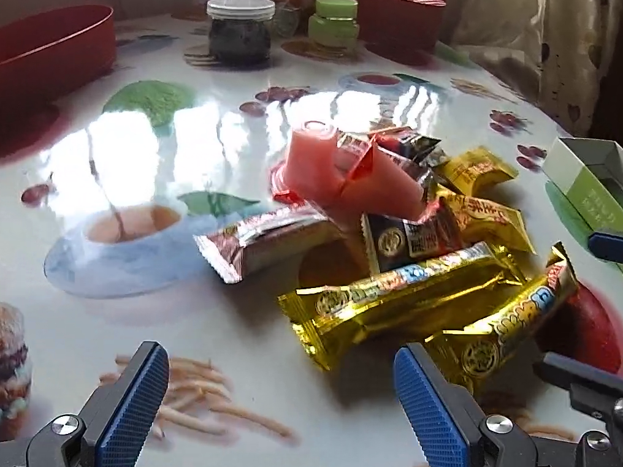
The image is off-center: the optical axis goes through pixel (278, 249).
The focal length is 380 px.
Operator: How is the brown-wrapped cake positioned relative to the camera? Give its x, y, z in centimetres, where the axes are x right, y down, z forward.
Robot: -0.7, -0.6, 17.0
